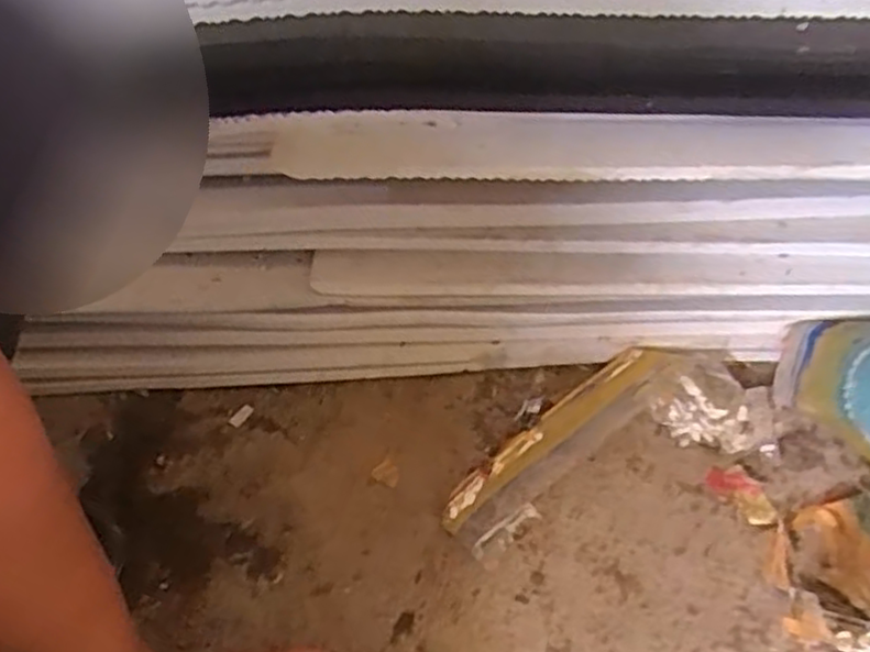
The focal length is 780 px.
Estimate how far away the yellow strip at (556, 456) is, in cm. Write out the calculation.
Endpoints: (448, 533), (661, 350)
Actual size ≈ 22.7 cm
Size in pixels = √((661 − 448)² + (533 − 350)²) = 281 px
Depth = focal length × actual size / size in pixels = 780 × 22.7 / 281 = 63.0 cm
